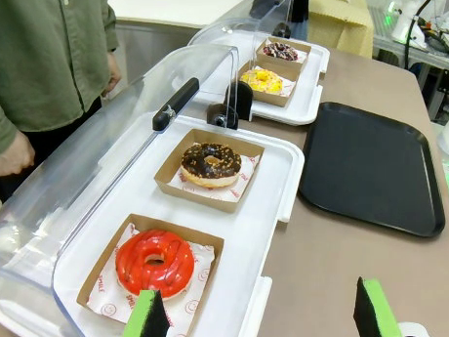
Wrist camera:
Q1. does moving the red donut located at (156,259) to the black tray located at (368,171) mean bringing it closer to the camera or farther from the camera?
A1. farther

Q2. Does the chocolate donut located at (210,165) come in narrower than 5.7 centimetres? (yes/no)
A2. no

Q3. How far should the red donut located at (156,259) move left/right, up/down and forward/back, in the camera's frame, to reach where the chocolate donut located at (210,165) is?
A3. right: 6.2 centimetres, up: 12.5 centimetres, forward: 13.1 centimetres

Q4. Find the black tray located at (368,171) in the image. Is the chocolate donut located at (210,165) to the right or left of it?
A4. left

